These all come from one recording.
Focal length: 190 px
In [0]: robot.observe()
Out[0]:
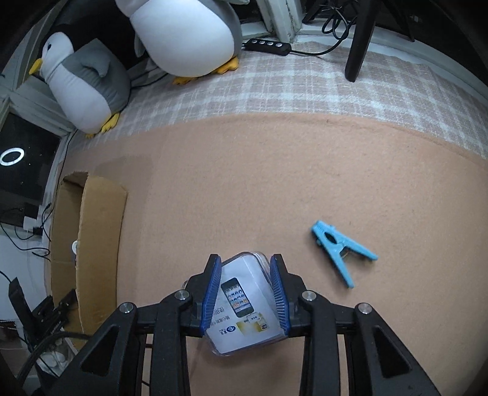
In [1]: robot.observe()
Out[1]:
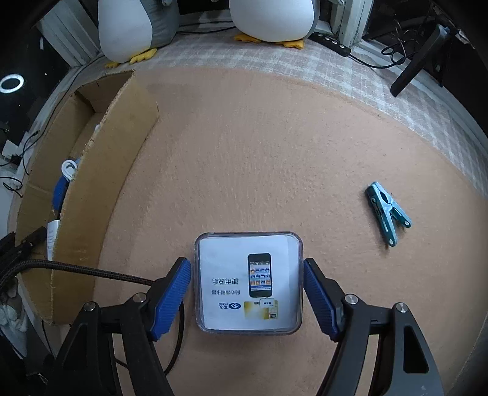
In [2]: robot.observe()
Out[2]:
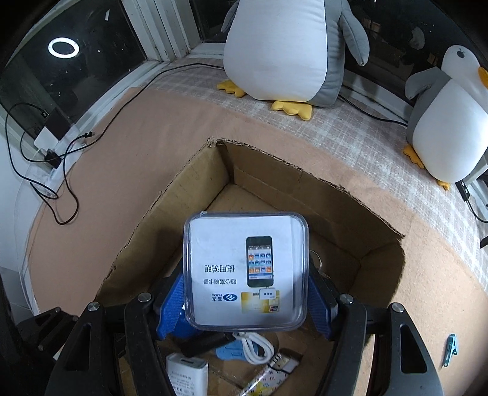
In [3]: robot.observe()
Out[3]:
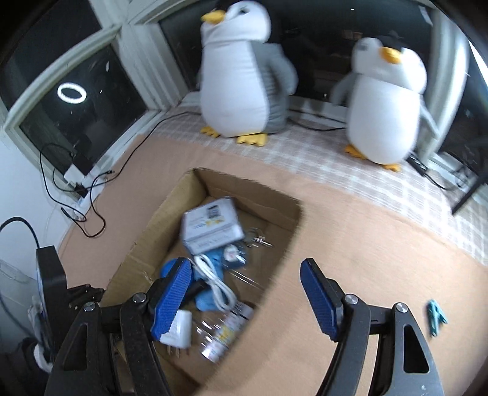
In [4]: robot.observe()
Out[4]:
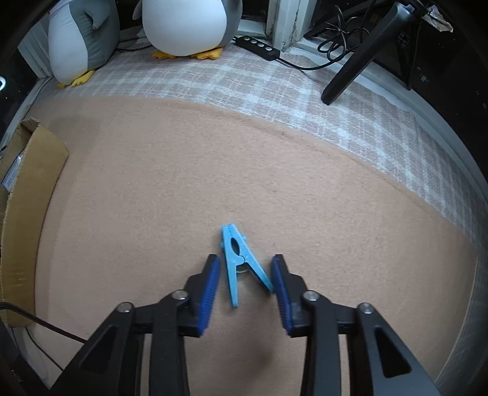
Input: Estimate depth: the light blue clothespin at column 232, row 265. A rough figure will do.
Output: Approximately 12 centimetres.
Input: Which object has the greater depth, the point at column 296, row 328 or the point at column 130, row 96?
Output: The point at column 130, row 96.
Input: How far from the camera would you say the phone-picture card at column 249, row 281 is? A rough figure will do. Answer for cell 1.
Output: Approximately 11 centimetres.
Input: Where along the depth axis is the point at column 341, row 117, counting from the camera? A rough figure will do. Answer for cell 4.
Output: Approximately 16 centimetres.
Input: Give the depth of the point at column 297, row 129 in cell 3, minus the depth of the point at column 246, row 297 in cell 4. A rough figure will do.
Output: 22 centimetres.
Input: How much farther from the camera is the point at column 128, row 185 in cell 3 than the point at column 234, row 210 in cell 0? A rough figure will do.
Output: 21 centimetres.
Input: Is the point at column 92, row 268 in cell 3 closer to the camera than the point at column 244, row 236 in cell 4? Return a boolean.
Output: False
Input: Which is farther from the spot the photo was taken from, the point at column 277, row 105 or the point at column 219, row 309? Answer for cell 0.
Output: The point at column 277, row 105.
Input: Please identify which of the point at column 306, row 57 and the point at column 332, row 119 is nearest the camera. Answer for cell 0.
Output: The point at column 332, row 119.
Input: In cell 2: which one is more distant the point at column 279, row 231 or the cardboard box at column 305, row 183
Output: The cardboard box at column 305, row 183.
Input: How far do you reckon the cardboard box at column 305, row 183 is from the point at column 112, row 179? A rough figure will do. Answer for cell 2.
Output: Approximately 26 centimetres.
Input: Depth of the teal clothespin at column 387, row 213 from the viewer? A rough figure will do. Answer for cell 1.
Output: Approximately 12 centimetres.
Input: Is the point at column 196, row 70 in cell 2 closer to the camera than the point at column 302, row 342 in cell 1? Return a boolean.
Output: False
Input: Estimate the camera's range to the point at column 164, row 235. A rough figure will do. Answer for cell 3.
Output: Approximately 25 centimetres.
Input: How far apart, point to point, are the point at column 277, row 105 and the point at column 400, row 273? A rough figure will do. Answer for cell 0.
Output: Approximately 19 centimetres.
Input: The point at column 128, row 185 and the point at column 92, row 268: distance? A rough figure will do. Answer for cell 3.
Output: Approximately 21 centimetres.
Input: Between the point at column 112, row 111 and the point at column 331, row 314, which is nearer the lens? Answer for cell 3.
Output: The point at column 331, row 314.
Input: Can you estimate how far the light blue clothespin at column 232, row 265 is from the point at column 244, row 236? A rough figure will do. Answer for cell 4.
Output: Approximately 2 centimetres.
